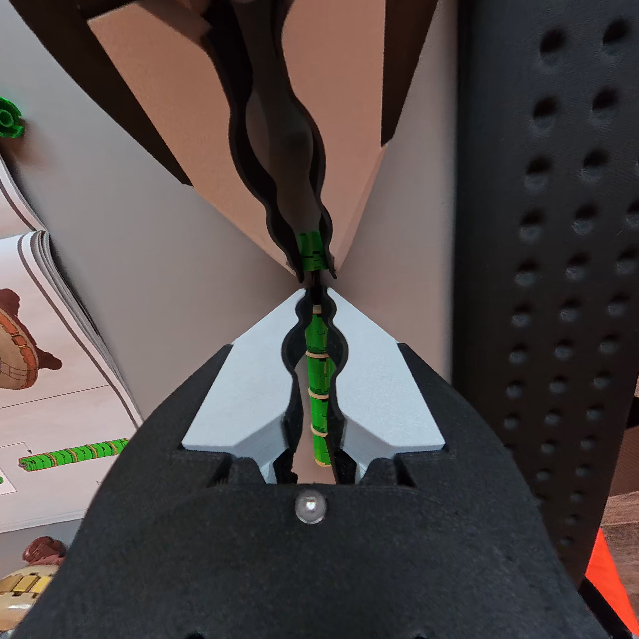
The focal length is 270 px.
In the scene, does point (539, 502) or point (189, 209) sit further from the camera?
point (539, 502)

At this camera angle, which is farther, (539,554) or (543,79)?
(543,79)

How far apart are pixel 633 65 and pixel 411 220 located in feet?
0.314

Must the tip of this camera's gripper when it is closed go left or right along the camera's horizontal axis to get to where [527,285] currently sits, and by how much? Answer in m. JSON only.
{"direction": "right", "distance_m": 0.104}

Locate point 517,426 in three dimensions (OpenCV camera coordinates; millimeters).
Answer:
(117, 63, 158)

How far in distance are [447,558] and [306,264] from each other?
0.380 feet

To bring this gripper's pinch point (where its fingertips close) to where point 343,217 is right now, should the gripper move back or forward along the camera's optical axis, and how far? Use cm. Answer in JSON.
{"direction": "back", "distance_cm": 4.8}

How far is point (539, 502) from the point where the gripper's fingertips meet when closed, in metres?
0.198

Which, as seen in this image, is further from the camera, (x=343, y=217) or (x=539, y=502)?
(x=539, y=502)

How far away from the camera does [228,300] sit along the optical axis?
6.09 inches

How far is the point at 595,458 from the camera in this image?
0.541 feet

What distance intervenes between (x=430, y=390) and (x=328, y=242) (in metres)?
0.071

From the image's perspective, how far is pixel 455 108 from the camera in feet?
0.418

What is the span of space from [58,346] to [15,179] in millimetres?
88

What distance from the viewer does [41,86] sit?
12.3cm

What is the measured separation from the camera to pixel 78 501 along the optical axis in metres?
0.199

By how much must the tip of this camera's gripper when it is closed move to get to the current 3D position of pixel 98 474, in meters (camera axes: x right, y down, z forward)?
(-0.157, 0.124, 0.038)

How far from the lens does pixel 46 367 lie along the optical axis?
16.0 centimetres

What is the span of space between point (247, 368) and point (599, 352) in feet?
0.598

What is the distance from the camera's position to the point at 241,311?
0.157m

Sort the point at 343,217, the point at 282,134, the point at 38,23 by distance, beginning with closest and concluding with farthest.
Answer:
1. the point at 38,23
2. the point at 343,217
3. the point at 282,134

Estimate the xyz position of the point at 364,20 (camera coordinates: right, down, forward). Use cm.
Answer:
(1.0, -6.9, 6.2)

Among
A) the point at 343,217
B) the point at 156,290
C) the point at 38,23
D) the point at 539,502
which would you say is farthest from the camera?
the point at 539,502

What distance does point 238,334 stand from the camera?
0.161 m

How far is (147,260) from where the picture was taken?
0.147 m

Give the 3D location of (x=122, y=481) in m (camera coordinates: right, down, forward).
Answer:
(-0.043, 0.035, 0.058)

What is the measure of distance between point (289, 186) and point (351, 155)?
59mm
